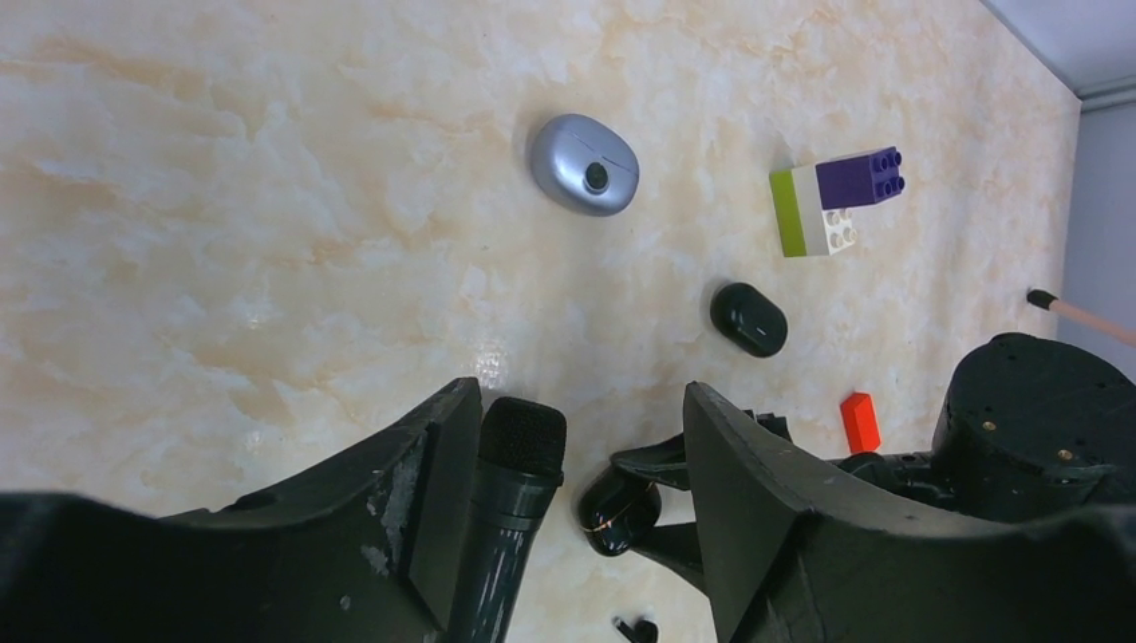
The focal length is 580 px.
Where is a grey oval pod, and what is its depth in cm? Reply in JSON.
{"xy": [584, 164], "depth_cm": 30.4}
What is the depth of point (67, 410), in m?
0.22
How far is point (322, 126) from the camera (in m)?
0.26
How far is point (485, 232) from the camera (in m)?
0.30
